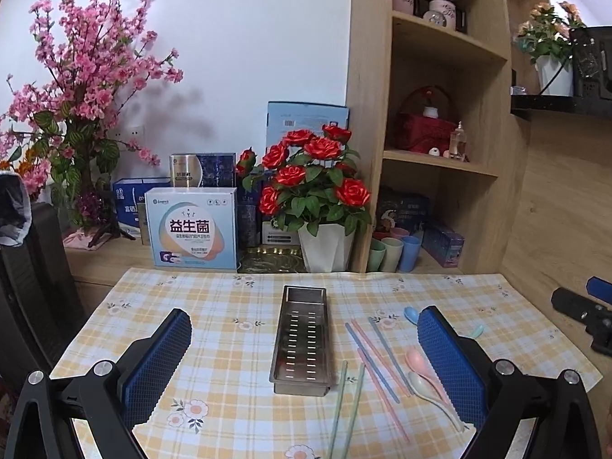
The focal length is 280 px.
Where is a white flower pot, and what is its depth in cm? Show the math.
Position in the image: (325, 251)
Edges: (302, 249), (351, 246)
Apparent span = √((351 - 302)² + (249 - 246)²) = 49 px
Physical span ≈ 13.6 cm
Depth = focal length · physical span / apparent span = 280 · 13.6 / 49 = 77.7 cm
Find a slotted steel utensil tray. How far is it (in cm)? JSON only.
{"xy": [302, 354], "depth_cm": 48.6}
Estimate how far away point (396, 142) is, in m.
0.902
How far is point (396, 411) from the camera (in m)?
0.361
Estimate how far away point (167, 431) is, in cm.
29.1
